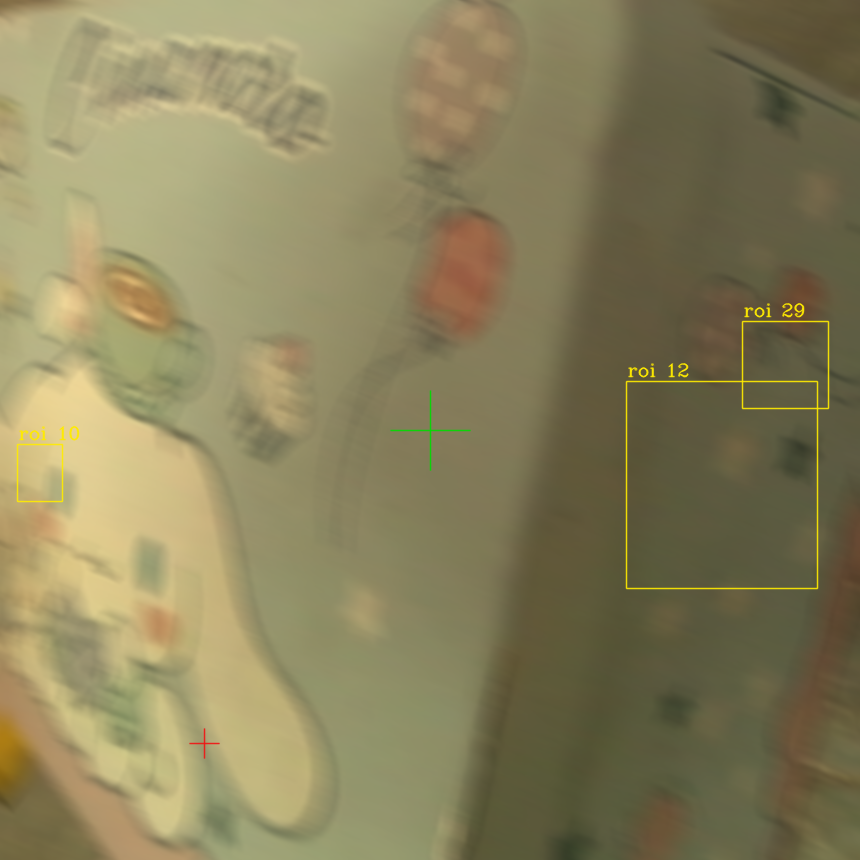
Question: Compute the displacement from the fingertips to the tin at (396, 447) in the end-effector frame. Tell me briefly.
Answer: 0.0 in right, 0.8 in up and 1.0 in forward, gripper frame.

